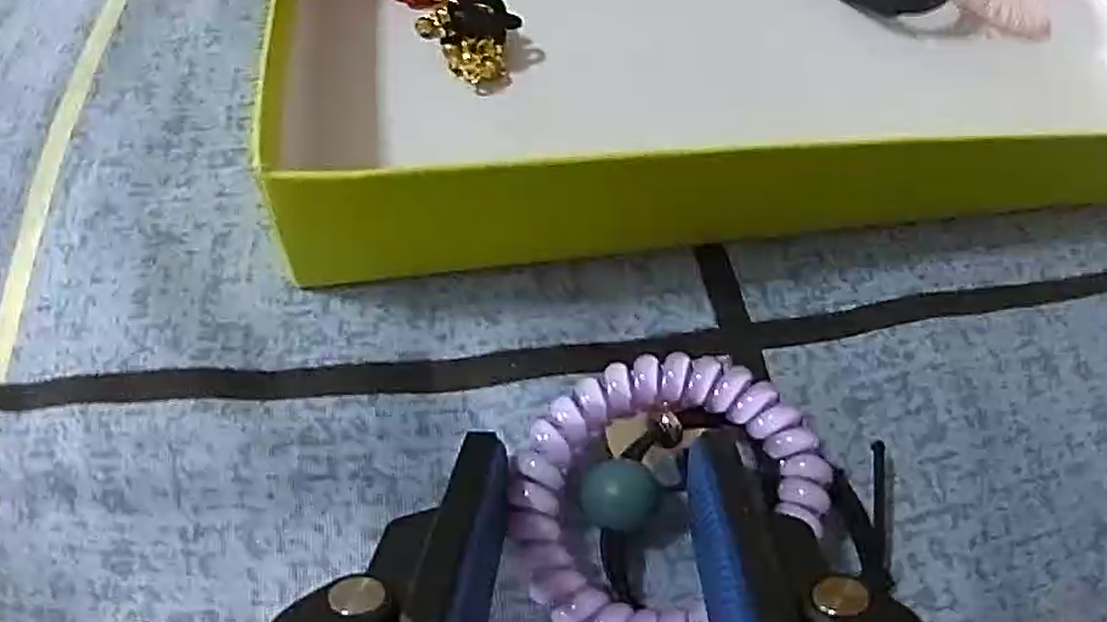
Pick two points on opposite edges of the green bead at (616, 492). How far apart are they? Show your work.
Physical span ≈ 1.3 cm
Opposite edges: (579, 486), (657, 500)
Apparent span = sqrt((657 - 579)^2 + (500 - 486)^2) = 79 px
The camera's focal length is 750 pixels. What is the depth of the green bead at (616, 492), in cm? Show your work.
Depth = focal length * physical span / apparent span = 750 * 1.3 / 79 = 12.3 cm
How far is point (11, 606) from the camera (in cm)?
9.3
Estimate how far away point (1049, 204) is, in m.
0.173
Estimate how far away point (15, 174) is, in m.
0.146
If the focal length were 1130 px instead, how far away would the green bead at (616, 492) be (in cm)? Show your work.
Depth = focal length * physical span / apparent span = 1130 * 1.3 / 79 = 18.6 cm
